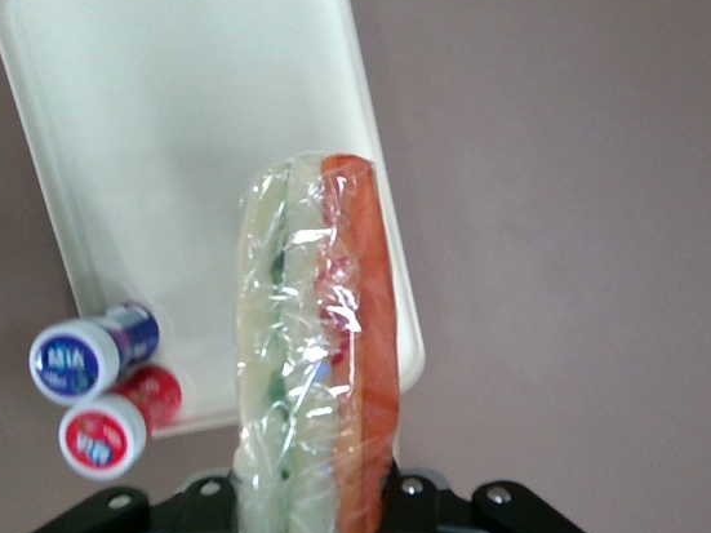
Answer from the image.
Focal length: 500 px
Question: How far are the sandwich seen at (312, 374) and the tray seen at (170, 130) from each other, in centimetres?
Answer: 32.7 centimetres

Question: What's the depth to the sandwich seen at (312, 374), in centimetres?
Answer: 11.4 centimetres

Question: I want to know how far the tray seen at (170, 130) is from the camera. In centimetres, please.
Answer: 38.4 centimetres

